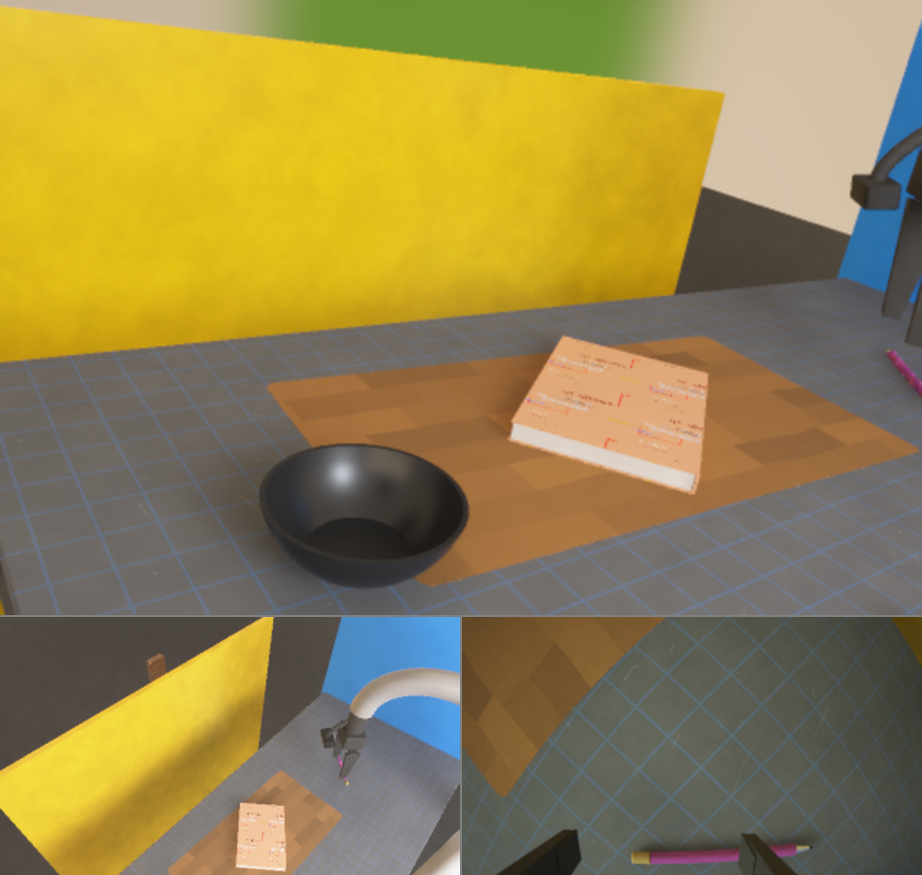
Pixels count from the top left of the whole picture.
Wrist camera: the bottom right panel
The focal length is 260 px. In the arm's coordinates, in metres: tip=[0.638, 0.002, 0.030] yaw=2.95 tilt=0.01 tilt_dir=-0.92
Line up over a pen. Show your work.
Pen: pixel (707, 855)
Where the gripper would land: (665, 808)
Offset right in the picture ≈ 0.031 m
Offset up in the picture ≈ -0.032 m
Picture right, in the arm's axes = (cos(yaw), sin(yaw)) = (cos(2.95), sin(2.95)) = (-0.982, 0.190)
Picture up, in the arm's axes = (-sin(yaw), cos(yaw)) = (-0.190, -0.982)
Move = offset right * picture right + offset up * picture up = 0.031 * (-0.982, 0.190) + (-0.032) * (-0.190, -0.982) = (-0.024, 0.037) m
Target = tip + move = (0.638, 0.002) + (-0.024, 0.037) = (0.614, 0.039) m
Length of the move = sqrt((-0.024)^2 + 0.037^2) = 0.044 m
Lined up already (within 0.02 m)? 0.044 >= 0.02, so no
